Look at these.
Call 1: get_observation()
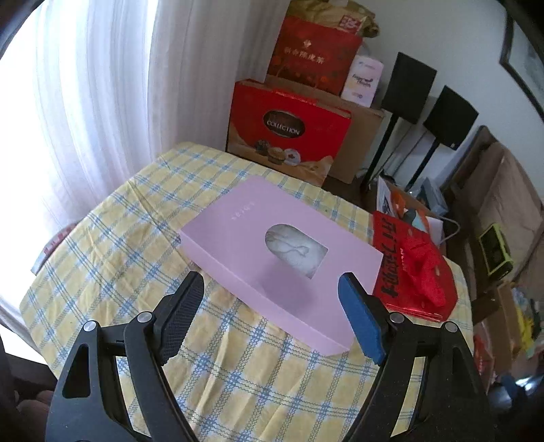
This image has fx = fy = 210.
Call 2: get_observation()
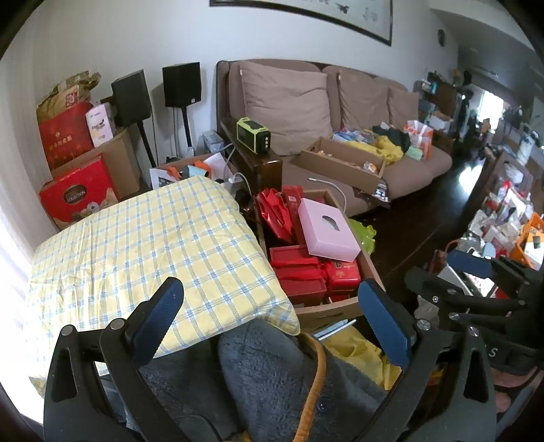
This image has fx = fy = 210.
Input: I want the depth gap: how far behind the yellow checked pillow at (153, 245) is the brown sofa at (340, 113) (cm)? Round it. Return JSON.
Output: {"result_cm": 85}
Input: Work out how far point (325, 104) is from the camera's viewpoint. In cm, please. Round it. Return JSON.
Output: {"result_cm": 106}
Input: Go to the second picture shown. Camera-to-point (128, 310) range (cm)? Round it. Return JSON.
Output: {"result_cm": 25}
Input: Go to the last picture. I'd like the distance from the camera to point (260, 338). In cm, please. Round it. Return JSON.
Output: {"result_cm": 29}
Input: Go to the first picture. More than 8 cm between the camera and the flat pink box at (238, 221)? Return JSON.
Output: {"result": true}
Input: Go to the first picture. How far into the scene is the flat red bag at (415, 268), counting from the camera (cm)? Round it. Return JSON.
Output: {"result_cm": 21}
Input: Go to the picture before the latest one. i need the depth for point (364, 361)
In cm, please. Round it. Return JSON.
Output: {"result_cm": 15}
